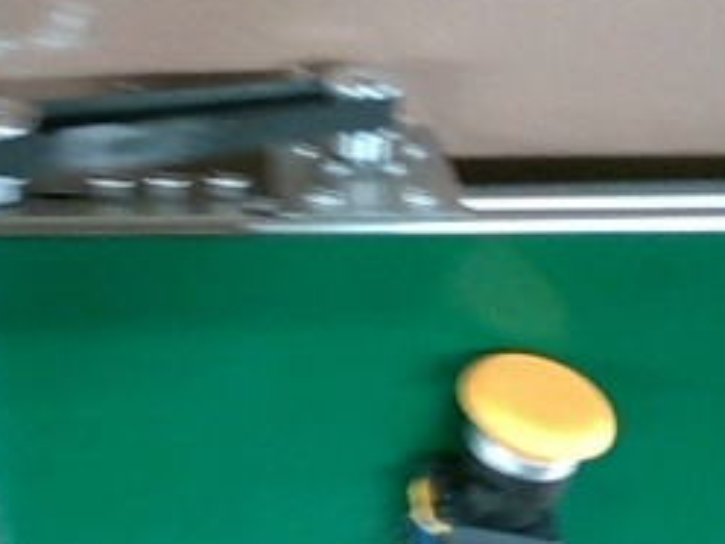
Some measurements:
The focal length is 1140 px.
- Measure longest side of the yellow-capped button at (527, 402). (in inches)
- 1.6 inches
